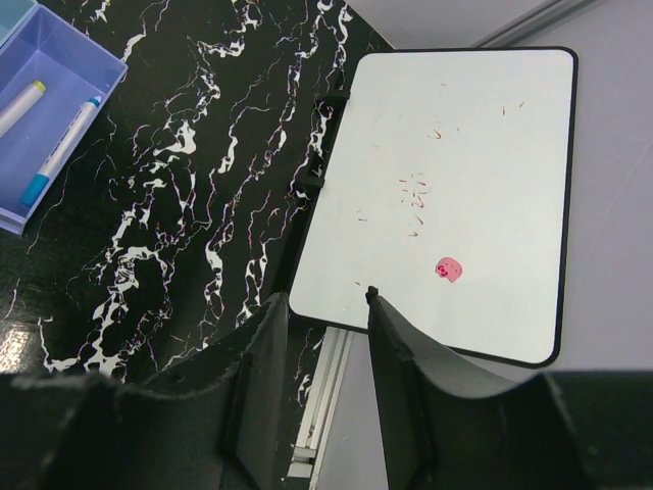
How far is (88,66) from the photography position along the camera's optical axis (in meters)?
0.379

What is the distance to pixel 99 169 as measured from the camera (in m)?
0.400

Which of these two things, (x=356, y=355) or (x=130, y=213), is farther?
(x=356, y=355)

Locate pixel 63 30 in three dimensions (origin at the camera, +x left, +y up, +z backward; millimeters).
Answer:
(236, 194, -349)

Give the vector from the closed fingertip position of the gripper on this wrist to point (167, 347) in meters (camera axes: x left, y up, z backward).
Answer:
(0.170, -0.084, -0.271)

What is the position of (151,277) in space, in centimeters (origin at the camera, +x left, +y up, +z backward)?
(18.8, -2.9, -41.9)

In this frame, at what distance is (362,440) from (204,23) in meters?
0.568

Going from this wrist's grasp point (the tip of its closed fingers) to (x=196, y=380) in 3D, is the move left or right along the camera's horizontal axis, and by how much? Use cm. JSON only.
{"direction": "left", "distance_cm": 2.3}

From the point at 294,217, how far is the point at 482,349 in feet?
0.916

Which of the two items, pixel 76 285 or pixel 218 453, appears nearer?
pixel 218 453

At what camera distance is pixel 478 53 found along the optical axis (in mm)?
549

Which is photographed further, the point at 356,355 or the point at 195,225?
the point at 356,355

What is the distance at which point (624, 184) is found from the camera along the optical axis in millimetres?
411

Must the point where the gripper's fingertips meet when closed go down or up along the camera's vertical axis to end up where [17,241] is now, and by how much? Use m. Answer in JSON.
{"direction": "up", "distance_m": 0.027}

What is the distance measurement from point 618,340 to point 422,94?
37.6 centimetres

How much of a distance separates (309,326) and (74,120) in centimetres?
34.5

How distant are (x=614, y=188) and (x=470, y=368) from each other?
17.38 inches

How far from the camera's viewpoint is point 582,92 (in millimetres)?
489

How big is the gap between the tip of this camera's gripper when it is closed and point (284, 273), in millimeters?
370

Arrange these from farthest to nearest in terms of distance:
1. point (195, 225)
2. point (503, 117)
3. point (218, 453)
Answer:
point (503, 117) > point (195, 225) > point (218, 453)

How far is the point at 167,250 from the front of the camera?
431mm

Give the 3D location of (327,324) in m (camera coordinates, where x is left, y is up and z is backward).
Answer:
(0.004, -0.086, -0.463)

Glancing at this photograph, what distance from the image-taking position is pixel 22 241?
35.7 cm

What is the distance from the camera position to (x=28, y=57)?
1.208 ft

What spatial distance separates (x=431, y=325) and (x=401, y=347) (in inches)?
13.95

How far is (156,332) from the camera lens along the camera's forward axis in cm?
41.5

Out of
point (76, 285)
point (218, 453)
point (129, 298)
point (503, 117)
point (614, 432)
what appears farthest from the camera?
point (503, 117)
